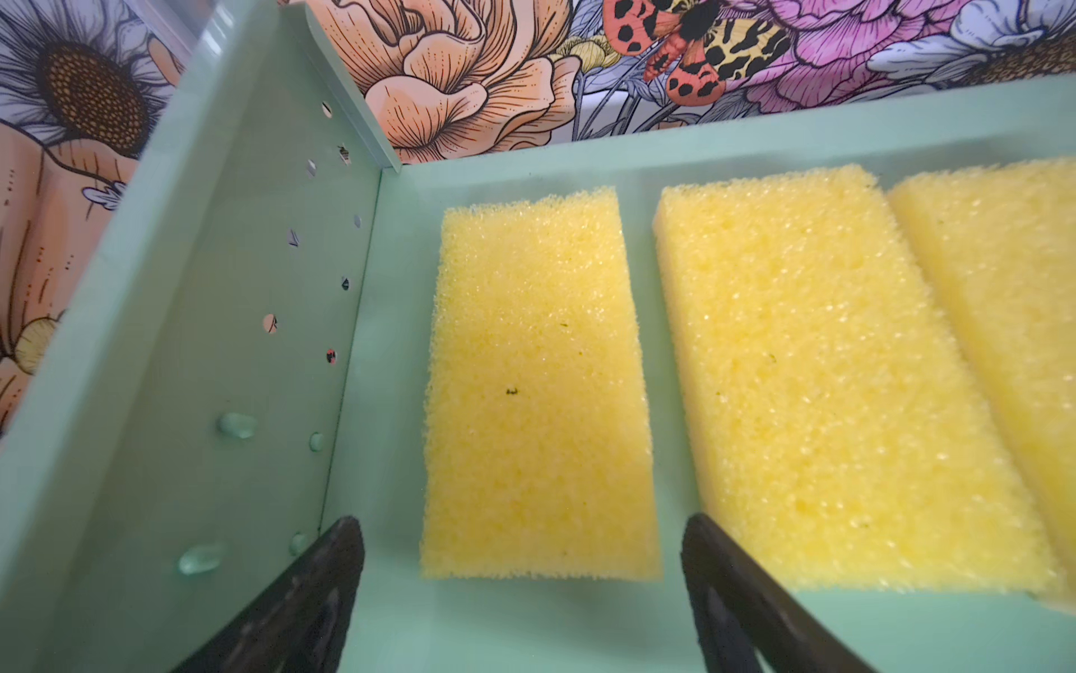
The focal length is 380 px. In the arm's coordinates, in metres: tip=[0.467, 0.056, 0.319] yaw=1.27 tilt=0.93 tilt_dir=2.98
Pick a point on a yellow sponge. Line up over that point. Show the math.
Yellow sponge: at (539, 464)
Spot straight below the gripper: (528, 541)
Offset right in the image ≈ 0.005 m
Offset up in the image ≈ 0.018 m
Image right, in the arm's axes = (cos(yaw), sin(yaw)) = (cos(1.27), sin(1.27)) = (0.296, 0.955)
Image up, in the arm's axes = (-sin(yaw), cos(yaw)) = (-0.955, 0.296)
Move = offset right * image right + offset up * image up = 0.005 * (0.296, 0.955) + 0.018 * (-0.955, 0.296) = (-0.016, 0.010) m
New position = tip + move = (0.467, 0.056) + (-0.016, 0.010) = (0.451, 0.066) m
Length of the move = sqrt((-0.016)^2 + 0.010^2) = 0.019 m
Lined up to begin with (within 0.02 m)? 0.019 < 0.02, so yes
